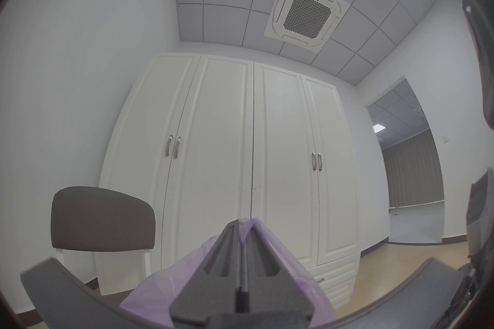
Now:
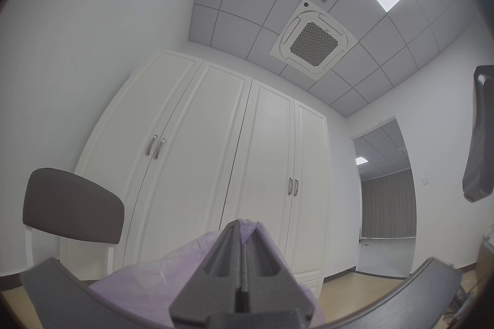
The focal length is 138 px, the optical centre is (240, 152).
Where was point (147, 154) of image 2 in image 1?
[166, 155]
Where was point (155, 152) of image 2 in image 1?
[173, 151]
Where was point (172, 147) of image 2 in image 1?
[189, 143]
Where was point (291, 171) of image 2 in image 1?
[312, 147]
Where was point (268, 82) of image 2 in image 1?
[269, 64]
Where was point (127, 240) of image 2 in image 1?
[161, 242]
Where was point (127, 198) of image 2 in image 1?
[155, 201]
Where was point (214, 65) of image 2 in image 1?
[213, 56]
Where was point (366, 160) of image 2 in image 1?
[383, 127]
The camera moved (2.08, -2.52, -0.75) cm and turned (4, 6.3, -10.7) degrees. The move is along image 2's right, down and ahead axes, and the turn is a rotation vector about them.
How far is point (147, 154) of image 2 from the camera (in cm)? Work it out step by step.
Match in image 1: (166, 155)
Lens distortion: too large to triangulate
Depth by eye: about 58.5 cm
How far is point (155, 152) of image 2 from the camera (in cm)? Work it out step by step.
Match in image 1: (173, 151)
Lens distortion: too large to triangulate
Depth by eye: about 60.1 cm
